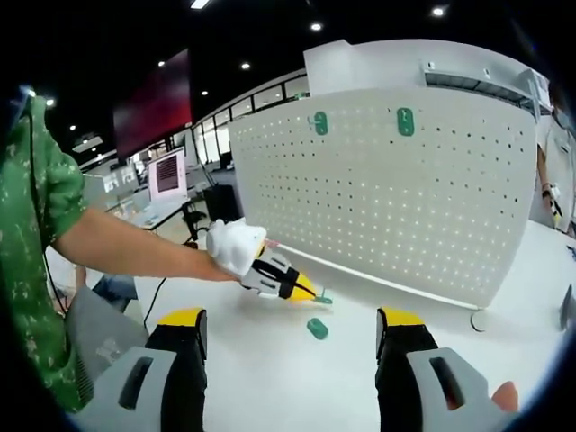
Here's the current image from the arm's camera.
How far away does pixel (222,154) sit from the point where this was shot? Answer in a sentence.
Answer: The range from the camera to pixel (222,154) is 277.9 cm.
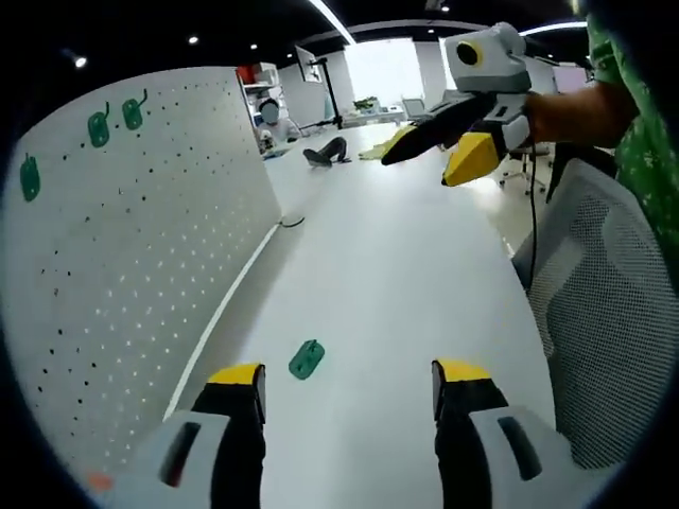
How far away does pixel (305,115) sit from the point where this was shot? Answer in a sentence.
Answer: The range from the camera to pixel (305,115) is 425.3 cm.
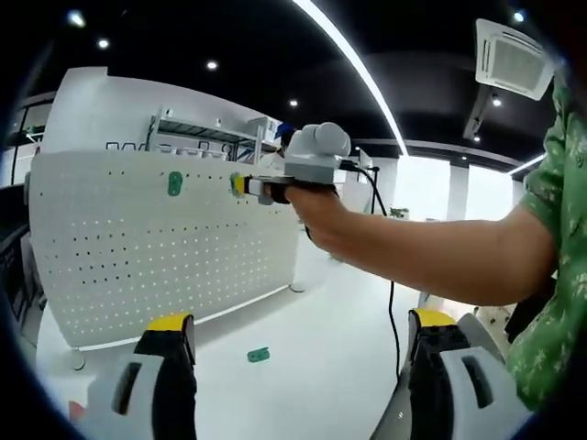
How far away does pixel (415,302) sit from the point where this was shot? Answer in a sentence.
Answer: The range from the camera to pixel (415,302) is 55.6 cm.
